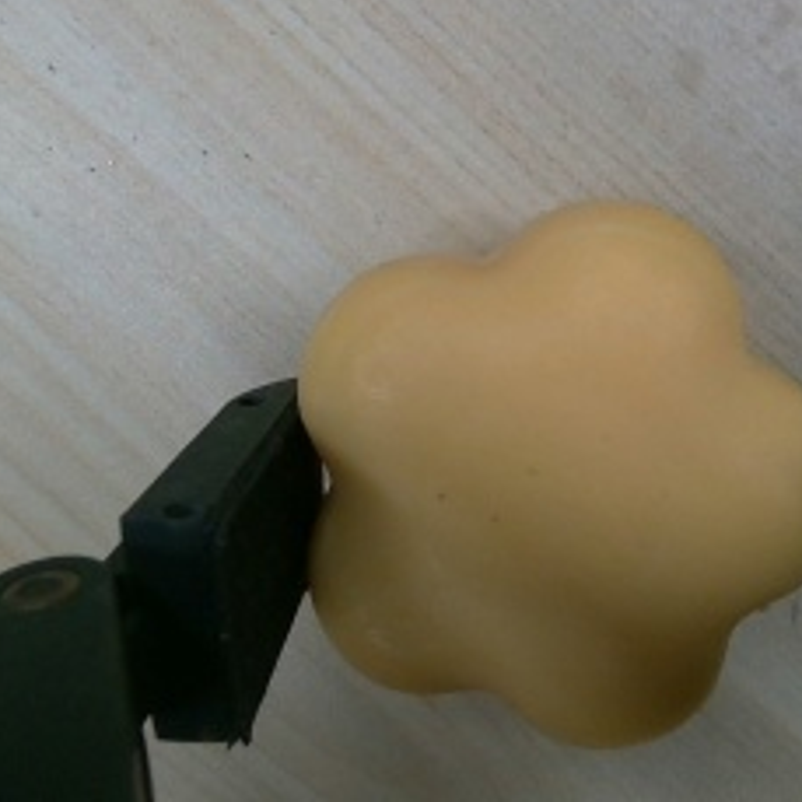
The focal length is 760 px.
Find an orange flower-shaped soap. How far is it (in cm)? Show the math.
Location: (586, 499)
Edge pixels: (492, 257), (641, 735)
Span in pixels = √((641 − 492)² + (735 − 257)²) = 501 px
Real span ≈ 5.2 cm
Distance = focal length × real span ÷ span in pixels = 760 × 5.2 ÷ 501 = 7.9 cm
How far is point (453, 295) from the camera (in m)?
0.077
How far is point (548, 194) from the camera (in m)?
0.110
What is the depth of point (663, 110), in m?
0.108
